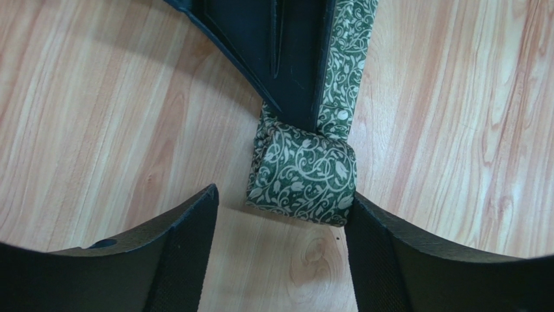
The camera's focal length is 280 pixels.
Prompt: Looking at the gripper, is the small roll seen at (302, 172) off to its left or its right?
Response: right

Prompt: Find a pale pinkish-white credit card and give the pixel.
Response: not found

